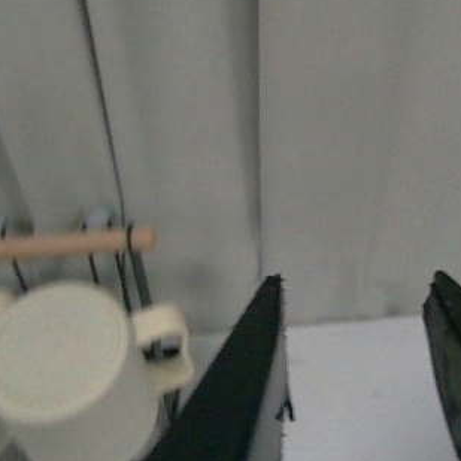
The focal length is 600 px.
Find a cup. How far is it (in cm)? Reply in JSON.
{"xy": [66, 376], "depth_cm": 27.0}
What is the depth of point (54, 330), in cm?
29.1
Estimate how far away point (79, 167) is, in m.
0.364
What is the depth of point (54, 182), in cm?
36.3
